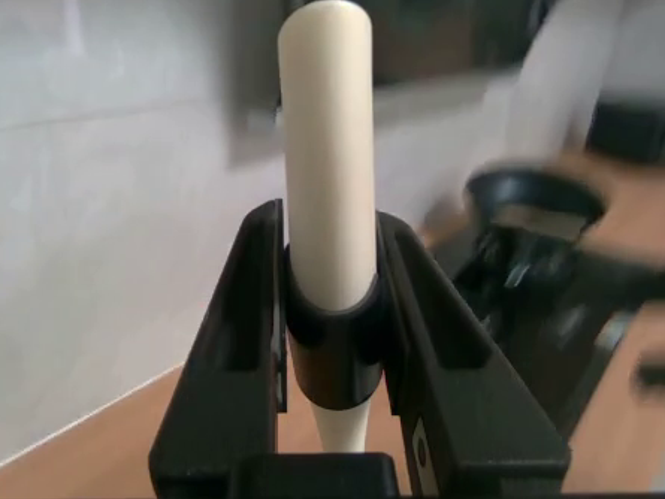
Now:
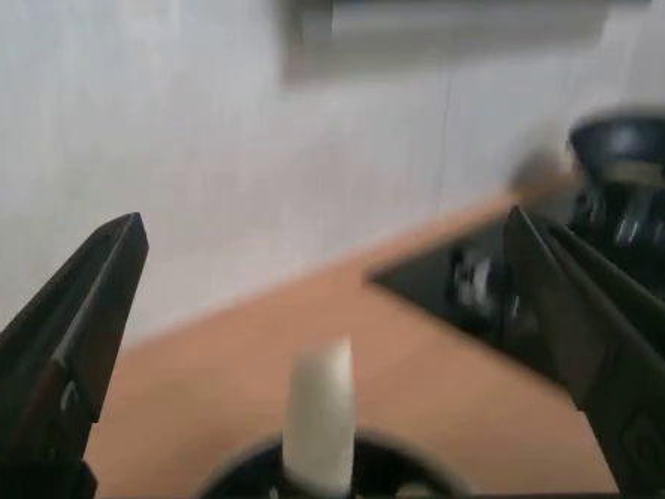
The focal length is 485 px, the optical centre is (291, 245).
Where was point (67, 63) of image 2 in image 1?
[42, 165]
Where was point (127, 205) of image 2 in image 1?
[93, 284]
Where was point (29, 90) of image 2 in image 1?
[6, 192]
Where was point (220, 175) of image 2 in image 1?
[175, 248]
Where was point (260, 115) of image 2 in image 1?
[210, 192]
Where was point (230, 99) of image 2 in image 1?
[184, 181]
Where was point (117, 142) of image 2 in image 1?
[85, 229]
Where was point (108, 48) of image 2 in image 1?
[78, 148]
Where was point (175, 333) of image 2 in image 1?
[140, 397]
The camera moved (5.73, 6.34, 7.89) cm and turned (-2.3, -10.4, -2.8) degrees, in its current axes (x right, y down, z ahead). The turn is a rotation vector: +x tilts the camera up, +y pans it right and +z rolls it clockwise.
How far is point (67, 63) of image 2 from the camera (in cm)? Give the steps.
Match in image 1: (42, 165)
Lens distortion: small
Without the rotation = (42, 165) rotated by (2.3, 10.4, 2.8) degrees = (148, 142)
Disparity in x = 148 − 67 = 81 px
Pixels from centre = 148 − 291 = -143 px
Depth = (focal length × move right − pixels from centre × move ahead) / disparity = (485 × 5.73 − (-143) × 7.89) / 81 = (2779.05 − (-1128.27)) / 81 = 3907.32 / 81 = 48.2 cm
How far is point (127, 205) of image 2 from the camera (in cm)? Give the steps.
Match in image 1: (93, 284)
Lens distortion: small
Without the rotation = (93, 284) rotated by (2.3, 10.4, 2.8) degrees = (189, 256)
Disparity in x = 189 − 127 = 62 px
Pixels from centre = 189 − 291 = -102 px
Depth = (focal length × move right − pixels from centre × move ahead) / disparity = (485 × 5.73 − (-102) × 7.89) / 62 = (2779.05 − (-804.78)) / 62 = 3583.83 / 62 = 57.8 cm
